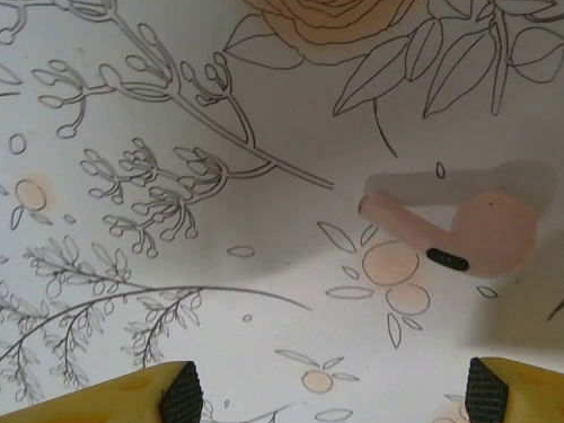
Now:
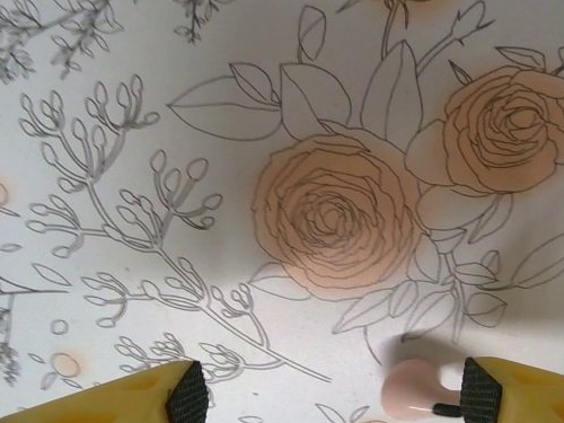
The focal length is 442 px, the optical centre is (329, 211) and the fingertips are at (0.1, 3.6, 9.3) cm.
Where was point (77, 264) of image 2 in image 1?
[24, 52]
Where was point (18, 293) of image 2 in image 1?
out of view
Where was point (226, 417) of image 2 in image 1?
[212, 251]
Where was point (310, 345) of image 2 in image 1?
[306, 136]
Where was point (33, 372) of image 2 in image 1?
out of view
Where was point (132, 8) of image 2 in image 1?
out of view
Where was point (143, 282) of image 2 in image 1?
[101, 67]
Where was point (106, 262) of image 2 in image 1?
[56, 43]
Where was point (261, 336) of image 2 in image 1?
[244, 130]
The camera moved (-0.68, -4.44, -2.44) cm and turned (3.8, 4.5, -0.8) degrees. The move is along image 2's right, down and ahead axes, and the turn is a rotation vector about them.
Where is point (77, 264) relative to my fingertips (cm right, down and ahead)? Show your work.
In image 1: (24, 52)
Lens distortion: small
Without the rotation = (24, 52) rotated by (-3.8, -4.5, 0.8) degrees = (-20, 71)
Parallax in y = 71 - 264 = -193 px
Pixels from centre = 71 - 211 = -140 px
Depth = (focal length × move down - pixels from centre × move ahead) / parallax = (442 × (-4.44) - (-140) × (-2.44)) / (-193) = (-1962.48 - 341.6) / (-193) = -2304.08 / (-193) = 11.9 cm
Right of the camera = (x - centre x) × depth / focal length = (77 - 329) × 11.9 / 442 = -6.8 cm
Down from the camera = (y - centre y) × depth / focal length = (264 - 211) × 11.9 / 442 = 1.4 cm
Offset = (right, down, depth) - fingertips = (-6.8, 1.4, 11.9) - (0.1, 3.6, 9.3) = (-6.9, -2.2, 2.6) cm
Between the fingers? no
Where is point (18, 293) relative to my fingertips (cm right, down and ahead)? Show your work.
In image 1: out of view, so can't triangulate
Depth ≈ 12.5 cm
Right of the camera = (x - centre x) × depth / focal length = (18 - 329) × 12.5 / 442 = -8.8 cm
Down from the camera = (y - centre y) × depth / focal length = (293 - 211) × 12.5 / 442 = 2.3 cm
Offset = (right, down, depth) - fingertips = (-8.8, 2.3, 12.5) - (0.1, 3.6, 9.3) = (-8.9, -1.3, 3.2) cm
Between the fingers? no
